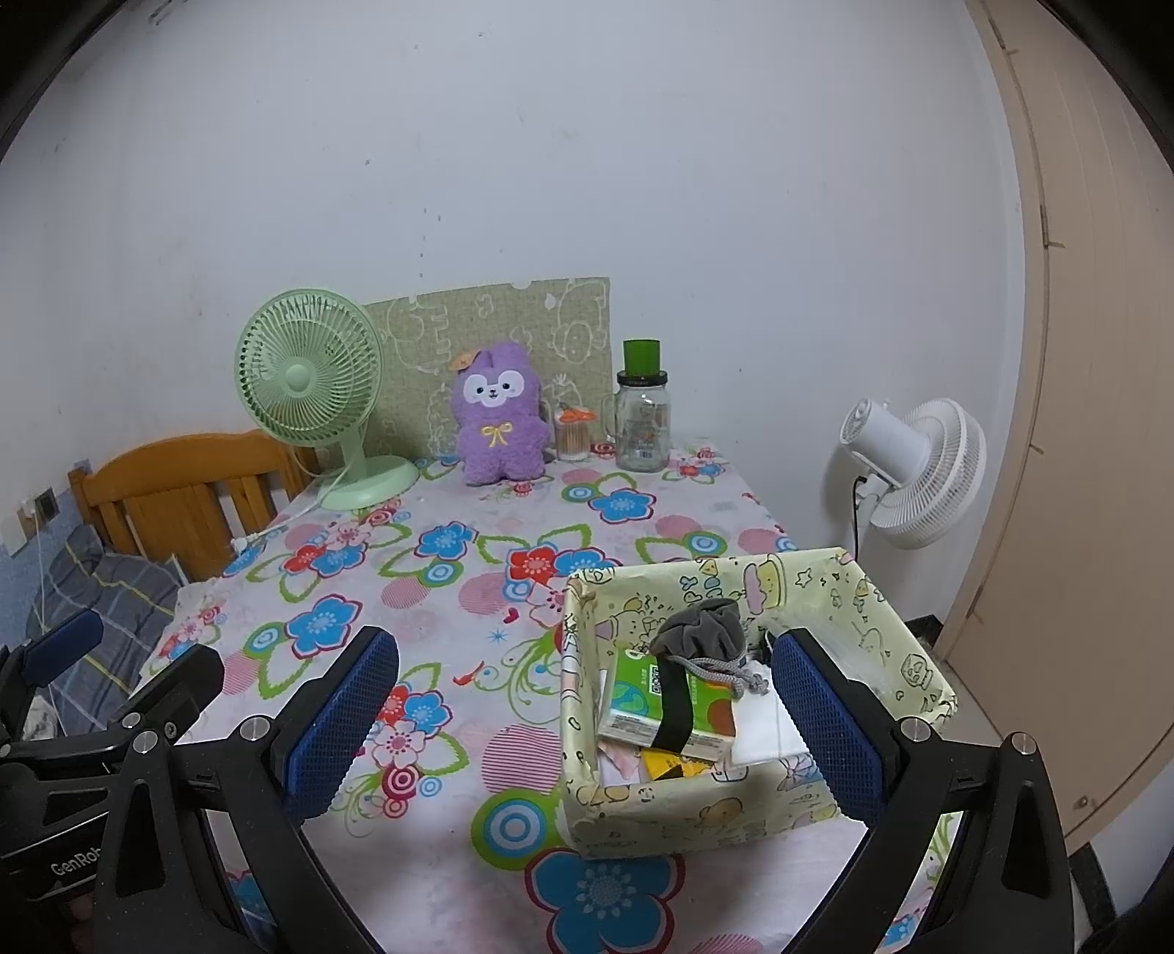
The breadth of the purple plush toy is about 0.129 metres.
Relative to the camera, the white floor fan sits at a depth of 0.625 metres.
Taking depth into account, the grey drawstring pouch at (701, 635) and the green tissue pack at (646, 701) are 0.056 metres apart.
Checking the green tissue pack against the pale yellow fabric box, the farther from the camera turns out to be the green tissue pack.
